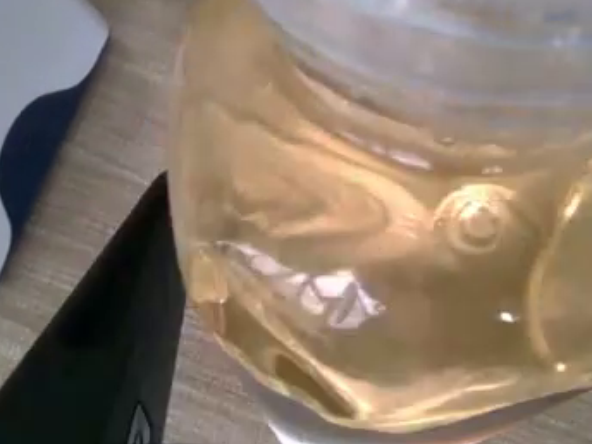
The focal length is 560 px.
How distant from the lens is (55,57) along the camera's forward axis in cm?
17.4

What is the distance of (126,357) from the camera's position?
77mm

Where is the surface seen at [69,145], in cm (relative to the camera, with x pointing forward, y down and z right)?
(20.4, -2.8, -8.0)

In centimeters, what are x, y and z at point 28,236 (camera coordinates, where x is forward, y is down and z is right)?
(19.9, 0.5, -9.2)

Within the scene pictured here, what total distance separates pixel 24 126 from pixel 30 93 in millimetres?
10

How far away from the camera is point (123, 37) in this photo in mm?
210

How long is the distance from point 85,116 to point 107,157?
0.058ft

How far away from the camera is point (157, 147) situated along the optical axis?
7.98 inches

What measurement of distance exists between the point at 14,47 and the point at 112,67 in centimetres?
5.4

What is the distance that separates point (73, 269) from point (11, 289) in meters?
0.022

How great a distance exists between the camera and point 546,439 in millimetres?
183

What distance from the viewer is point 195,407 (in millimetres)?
188

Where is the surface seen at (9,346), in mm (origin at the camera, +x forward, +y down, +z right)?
(194, 42, -95)

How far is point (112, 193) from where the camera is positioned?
0.201 m

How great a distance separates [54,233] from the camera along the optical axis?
0.199 metres

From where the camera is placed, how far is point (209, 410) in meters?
0.188
